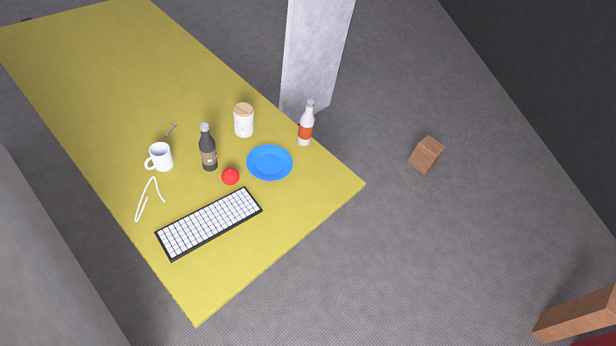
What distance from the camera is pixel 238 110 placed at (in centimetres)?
138.0

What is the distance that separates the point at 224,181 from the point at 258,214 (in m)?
0.18

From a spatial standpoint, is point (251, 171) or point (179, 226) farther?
point (251, 171)

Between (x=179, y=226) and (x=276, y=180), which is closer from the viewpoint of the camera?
(x=179, y=226)

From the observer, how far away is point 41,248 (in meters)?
1.20

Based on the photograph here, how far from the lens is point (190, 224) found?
1186 mm

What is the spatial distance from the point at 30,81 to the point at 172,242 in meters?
1.07

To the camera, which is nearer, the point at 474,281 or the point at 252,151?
the point at 252,151

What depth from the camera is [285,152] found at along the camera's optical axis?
1.44 metres

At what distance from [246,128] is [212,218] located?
1.389 feet

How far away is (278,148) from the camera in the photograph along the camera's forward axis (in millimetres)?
1451

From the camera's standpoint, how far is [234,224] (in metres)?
1.21

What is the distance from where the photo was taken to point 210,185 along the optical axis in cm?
131.3

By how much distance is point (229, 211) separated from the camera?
1.24 m

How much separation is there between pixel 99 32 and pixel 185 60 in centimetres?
49.5

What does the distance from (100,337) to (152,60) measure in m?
1.26

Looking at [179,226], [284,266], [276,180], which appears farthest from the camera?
[284,266]

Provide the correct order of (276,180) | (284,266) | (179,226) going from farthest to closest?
(284,266) → (276,180) → (179,226)

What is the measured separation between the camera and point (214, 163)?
52.01 inches

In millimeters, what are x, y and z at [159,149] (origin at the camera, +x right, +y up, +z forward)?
(-578, 92, 1313)

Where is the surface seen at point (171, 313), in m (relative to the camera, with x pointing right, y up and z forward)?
(-0.688, -0.709, 1.705)

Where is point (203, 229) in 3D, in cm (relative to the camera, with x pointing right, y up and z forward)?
(-36.7, -19.9, 118.4)

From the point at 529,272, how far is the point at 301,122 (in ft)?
5.91
